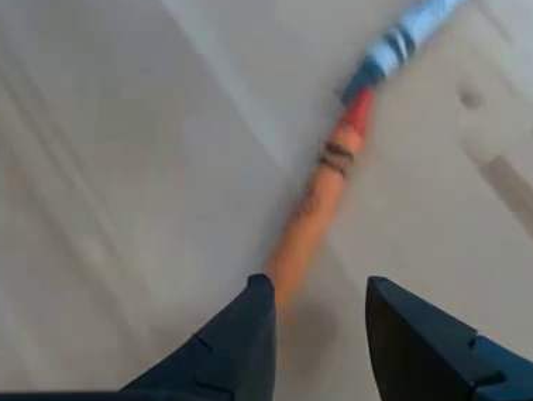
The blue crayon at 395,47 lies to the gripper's right.
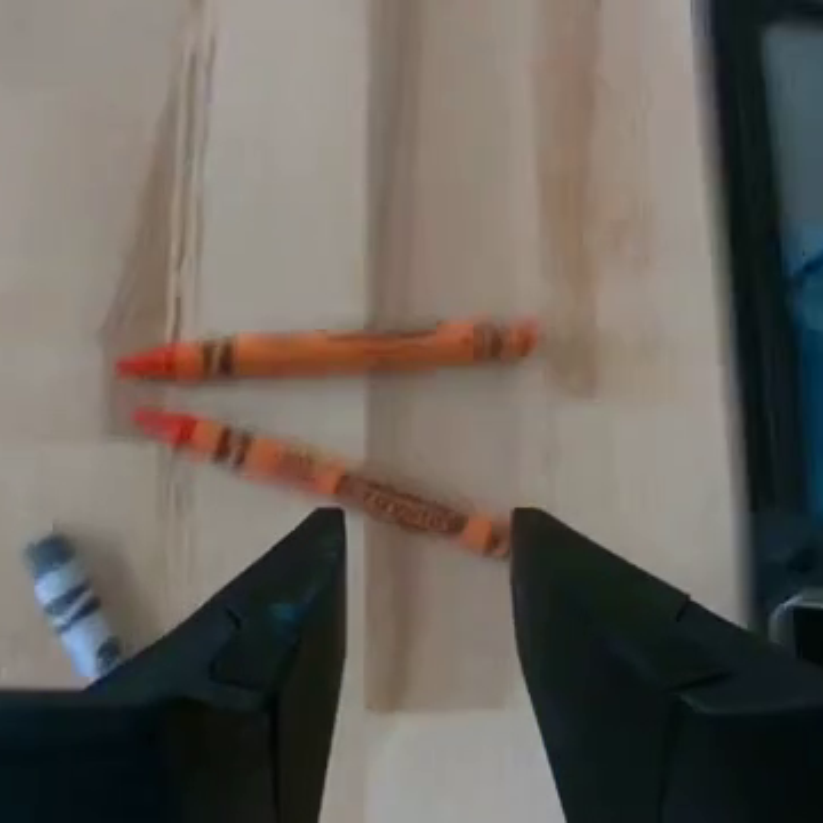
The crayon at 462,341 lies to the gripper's right.
